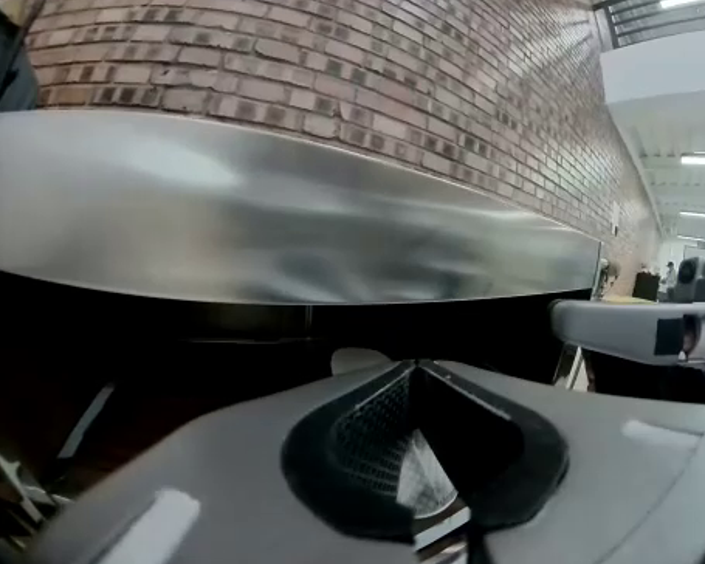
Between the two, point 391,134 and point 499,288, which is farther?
point 391,134

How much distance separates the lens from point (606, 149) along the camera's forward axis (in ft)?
3.263

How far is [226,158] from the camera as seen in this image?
0.089 m

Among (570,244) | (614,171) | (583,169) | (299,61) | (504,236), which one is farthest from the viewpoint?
(614,171)

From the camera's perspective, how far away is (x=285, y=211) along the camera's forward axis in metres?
0.103

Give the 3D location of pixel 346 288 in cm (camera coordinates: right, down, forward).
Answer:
(-0.3, 0.4, 12.1)

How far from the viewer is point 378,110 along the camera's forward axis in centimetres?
55.4

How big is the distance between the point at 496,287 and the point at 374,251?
10.8 centimetres

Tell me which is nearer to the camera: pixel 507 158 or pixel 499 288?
pixel 499 288

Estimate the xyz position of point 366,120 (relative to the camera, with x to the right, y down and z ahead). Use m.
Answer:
(0.020, -0.441, 0.555)

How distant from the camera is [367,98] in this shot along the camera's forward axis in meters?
0.536

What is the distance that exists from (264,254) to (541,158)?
1278mm

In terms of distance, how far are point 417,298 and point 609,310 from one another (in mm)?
108

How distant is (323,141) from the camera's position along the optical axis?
0.545 metres

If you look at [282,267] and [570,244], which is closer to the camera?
[282,267]

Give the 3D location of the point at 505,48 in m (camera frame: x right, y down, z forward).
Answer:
(0.616, -1.030, 0.576)

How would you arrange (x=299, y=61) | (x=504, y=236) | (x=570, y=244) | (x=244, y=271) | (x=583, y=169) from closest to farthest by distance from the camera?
(x=244, y=271), (x=504, y=236), (x=570, y=244), (x=299, y=61), (x=583, y=169)

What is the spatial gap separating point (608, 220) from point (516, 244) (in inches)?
90.34

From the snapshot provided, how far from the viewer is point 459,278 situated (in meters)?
0.143

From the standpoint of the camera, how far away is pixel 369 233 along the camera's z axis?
0.117 meters

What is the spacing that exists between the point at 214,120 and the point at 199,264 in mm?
582

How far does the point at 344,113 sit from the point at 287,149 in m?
0.585

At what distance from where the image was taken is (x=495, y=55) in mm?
577
